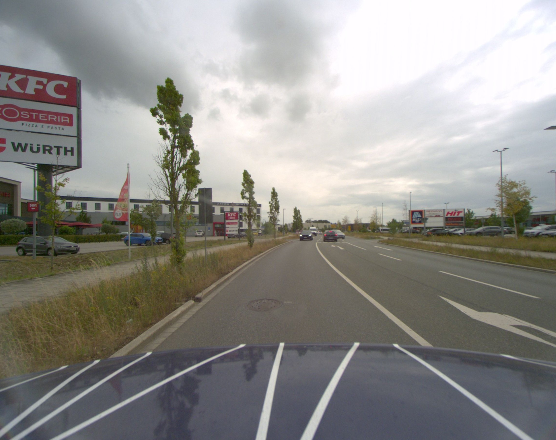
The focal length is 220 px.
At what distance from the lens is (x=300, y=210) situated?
60427 millimetres

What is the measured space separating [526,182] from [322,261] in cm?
1853

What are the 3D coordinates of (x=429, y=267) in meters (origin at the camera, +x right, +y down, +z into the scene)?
(6.47, 2.01, 9.19)

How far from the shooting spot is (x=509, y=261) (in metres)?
9.34

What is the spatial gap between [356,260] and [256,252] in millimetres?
6566

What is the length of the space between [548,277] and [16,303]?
15326 mm

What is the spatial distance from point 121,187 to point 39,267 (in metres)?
6.72

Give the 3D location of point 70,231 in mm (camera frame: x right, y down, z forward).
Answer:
(-27773, 1589, 30257)

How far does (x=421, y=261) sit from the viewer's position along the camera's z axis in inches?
427

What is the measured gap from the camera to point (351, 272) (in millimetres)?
8195

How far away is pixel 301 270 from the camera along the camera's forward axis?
880 centimetres

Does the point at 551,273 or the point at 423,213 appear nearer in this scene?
the point at 551,273

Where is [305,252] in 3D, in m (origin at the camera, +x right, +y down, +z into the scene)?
(2.02, 2.36, 15.77)

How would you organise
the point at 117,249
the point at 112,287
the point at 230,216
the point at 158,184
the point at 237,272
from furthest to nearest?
the point at 230,216 → the point at 117,249 → the point at 237,272 → the point at 158,184 → the point at 112,287

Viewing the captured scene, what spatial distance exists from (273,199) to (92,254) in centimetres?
1905

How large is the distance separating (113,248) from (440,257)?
29.8m

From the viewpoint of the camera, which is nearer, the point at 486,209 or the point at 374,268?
the point at 374,268

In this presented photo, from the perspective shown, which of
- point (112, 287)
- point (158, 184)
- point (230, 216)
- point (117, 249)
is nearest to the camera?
point (112, 287)

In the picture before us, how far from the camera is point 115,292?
4801mm

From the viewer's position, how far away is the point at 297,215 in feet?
161

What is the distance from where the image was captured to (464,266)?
9380mm

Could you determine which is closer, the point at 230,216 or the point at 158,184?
the point at 158,184

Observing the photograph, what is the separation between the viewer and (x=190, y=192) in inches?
269
